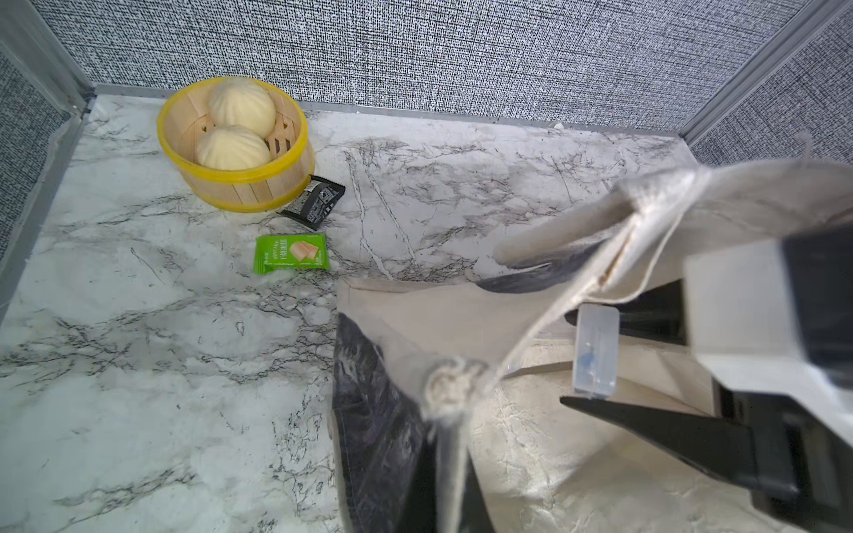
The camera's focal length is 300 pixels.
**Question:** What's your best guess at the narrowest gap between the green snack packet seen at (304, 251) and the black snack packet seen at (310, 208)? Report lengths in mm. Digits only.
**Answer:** 13

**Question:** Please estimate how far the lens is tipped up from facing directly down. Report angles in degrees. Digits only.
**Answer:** 29

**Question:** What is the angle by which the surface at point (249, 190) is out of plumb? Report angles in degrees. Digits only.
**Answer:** 3

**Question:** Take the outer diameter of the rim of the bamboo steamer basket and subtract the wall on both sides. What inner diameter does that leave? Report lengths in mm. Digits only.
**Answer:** 146

